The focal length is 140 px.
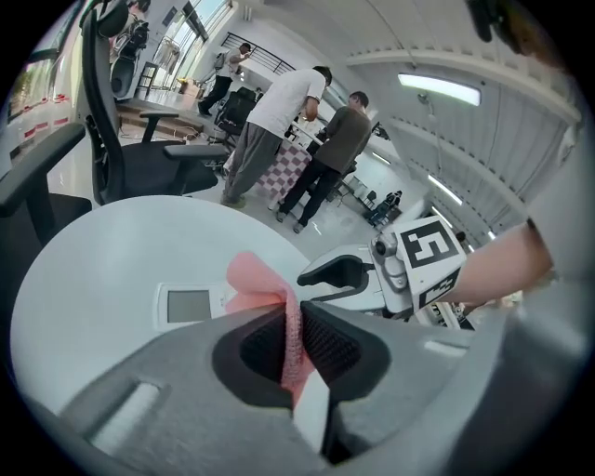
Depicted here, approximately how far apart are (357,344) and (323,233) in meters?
2.164

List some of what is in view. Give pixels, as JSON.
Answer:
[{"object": "pink cloth", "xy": [255, 278]}]

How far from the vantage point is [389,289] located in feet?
0.446

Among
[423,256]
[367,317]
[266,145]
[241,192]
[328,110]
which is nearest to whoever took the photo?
[367,317]

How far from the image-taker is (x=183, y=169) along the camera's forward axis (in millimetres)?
409

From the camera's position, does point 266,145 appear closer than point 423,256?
No

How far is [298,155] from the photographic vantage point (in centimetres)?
127.0

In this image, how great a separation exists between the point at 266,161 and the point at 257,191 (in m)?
0.772

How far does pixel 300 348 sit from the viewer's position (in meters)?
0.090

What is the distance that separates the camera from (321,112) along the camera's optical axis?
7.826 feet

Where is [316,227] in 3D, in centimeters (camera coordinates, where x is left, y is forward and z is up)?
(-29.9, 217.3, 9.7)

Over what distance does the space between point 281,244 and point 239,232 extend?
9.5cm

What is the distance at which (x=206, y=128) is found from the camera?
2.020 meters

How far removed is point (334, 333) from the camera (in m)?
0.068

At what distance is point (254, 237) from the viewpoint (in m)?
0.277

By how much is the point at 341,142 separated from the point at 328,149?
140 mm

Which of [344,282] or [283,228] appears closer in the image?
[344,282]

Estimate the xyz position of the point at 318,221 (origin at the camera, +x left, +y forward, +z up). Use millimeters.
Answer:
(-357, 2360, 201)
